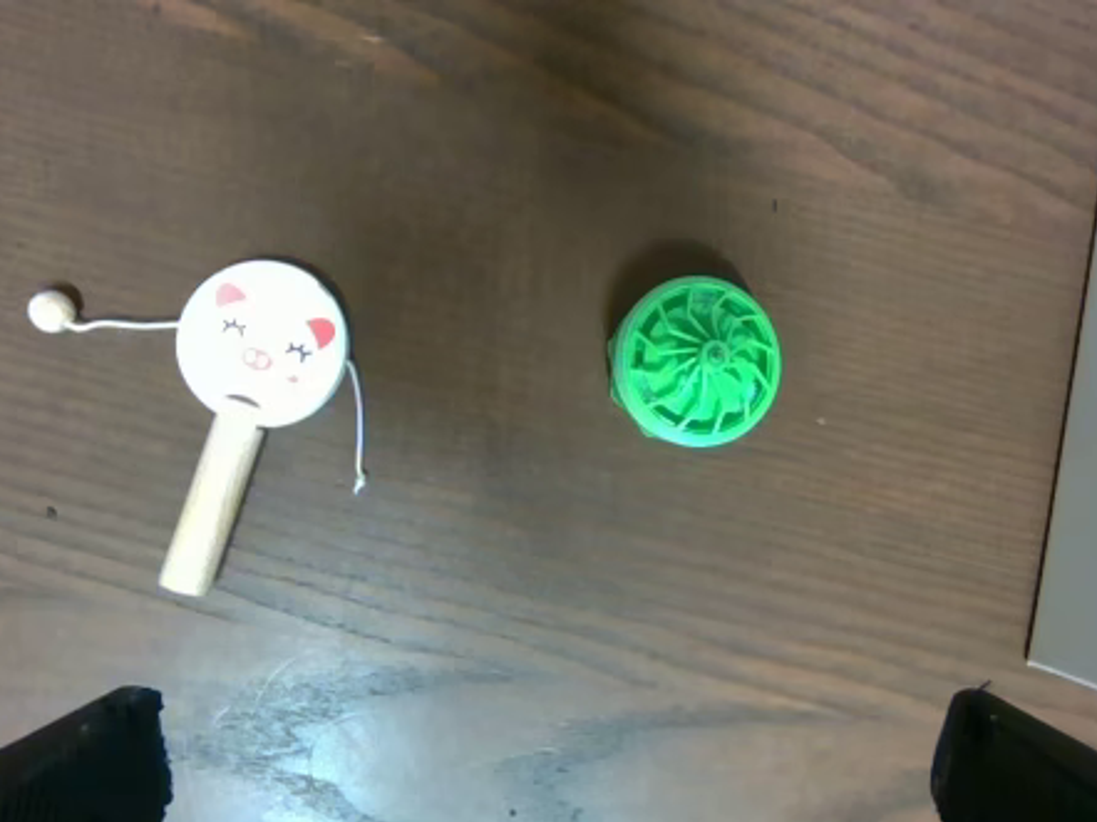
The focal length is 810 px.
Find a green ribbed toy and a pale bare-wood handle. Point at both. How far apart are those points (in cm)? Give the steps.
Green ribbed toy: at (696, 351), depth ≈ 24.0 cm
Pale bare-wood handle: at (232, 443), depth ≈ 24.0 cm
Gap in the image plane ≈ 14.1 cm
Depth gap = 24.0 - 24.0 = 0.0 cm
Straight-line distance = √(gap in the image plane² + depth gap²) = √(14.1² + 0.0²) = 14.1 cm
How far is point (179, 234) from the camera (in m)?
0.248
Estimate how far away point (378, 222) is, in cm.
25.6
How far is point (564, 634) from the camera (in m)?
0.264
